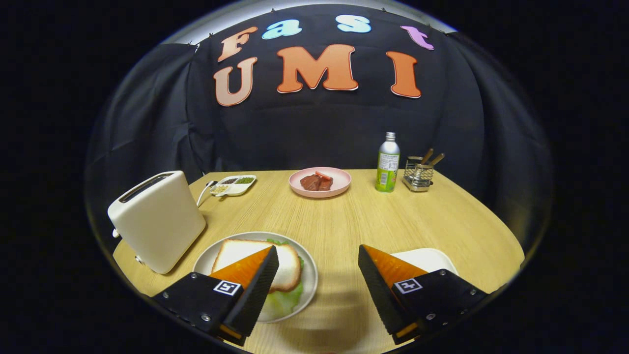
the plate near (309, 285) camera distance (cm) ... 17.6
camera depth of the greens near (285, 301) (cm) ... 14.6
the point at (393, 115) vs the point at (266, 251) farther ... point at (393, 115)
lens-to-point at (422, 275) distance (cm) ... 6.7
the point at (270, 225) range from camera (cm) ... 34.7
